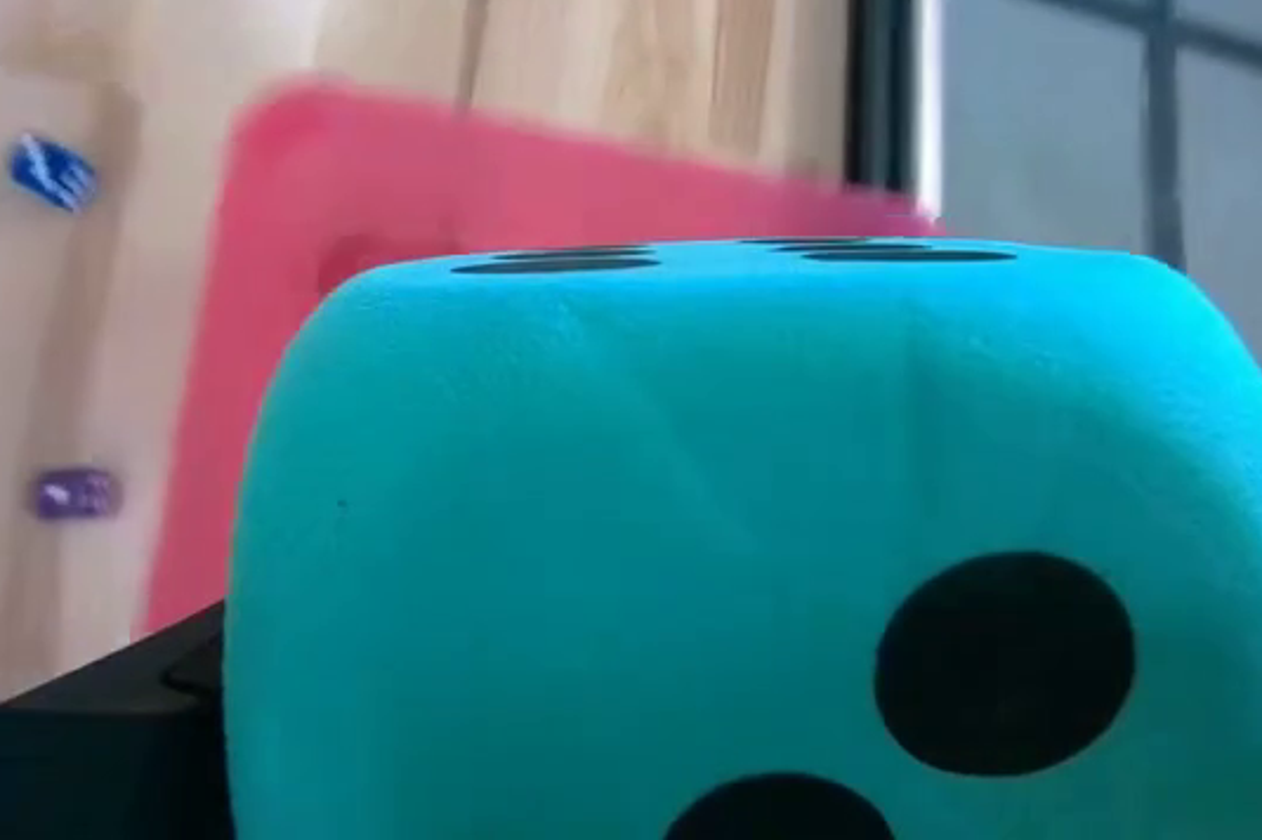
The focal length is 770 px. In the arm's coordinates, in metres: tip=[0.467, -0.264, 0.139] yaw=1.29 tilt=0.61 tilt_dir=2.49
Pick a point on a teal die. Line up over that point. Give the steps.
Teal die: at (781, 536)
Going straight down, the gripper lands at: (727, 545)
Error right in the image ≈ -0.016 m, after correcting for the viewing angle (in raw pixels, the point is right of the landing spot)
Error up in the image ≈ -0.002 m
Image right, in the arm's axes = (cos(yaw), sin(yaw)) = (cos(1.29), sin(1.29)) = (0.277, 0.961)
Image up, in the arm's axes = (-sin(yaw), cos(yaw)) = (-0.961, 0.277)
Move = error right × image right + error up × image up = -0.016 × (0.277, 0.961) + (-0.002) × (-0.961, 0.277) = (-0.003, -0.016) m
Goal = tip + move = (0.467, -0.264) + (-0.003, -0.016) = (0.464, -0.280) m
Distance to move = √((-0.003)² + (-0.016)²) = 0.016 m
Lined up to begin with (within 0.02 m)? 0.016 < 0.02, so yes
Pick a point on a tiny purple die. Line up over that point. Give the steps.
Tiny purple die: at (74, 489)
Going straight down, the gripper lands at: (727, 545)
Error right in the image ≈ -0.135 m
Error up in the image ≈ 0.015 m
Image right, in the arm's axes = (cos(yaw), sin(yaw)) = (cos(1.29), sin(1.29)) = (0.277, 0.961)
Image up, in the arm's axes = (-sin(yaw), cos(yaw)) = (-0.961, 0.277)
Move = error right × image right + error up × image up = -0.135 × (0.277, 0.961) + 0.015 × (-0.961, 0.277) = (-0.052, -0.126) m
Goal = tip + move = (0.467, -0.264) + (-0.052, -0.126) = (0.415, -0.390) m
Distance to move = √((-0.052)² + (-0.126)²) = 0.136 m
Lined up to begin with (within 0.02 m)? 0.136 ≥ 0.02, so no
